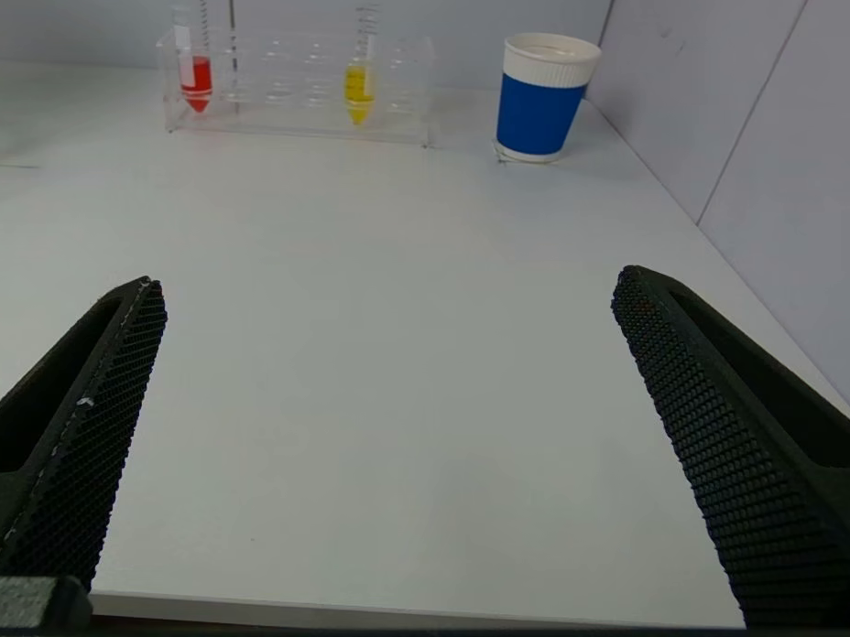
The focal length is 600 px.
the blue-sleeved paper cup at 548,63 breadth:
6.2 cm.
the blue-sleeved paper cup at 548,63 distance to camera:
45.7 cm.
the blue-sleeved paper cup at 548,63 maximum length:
11.0 cm.
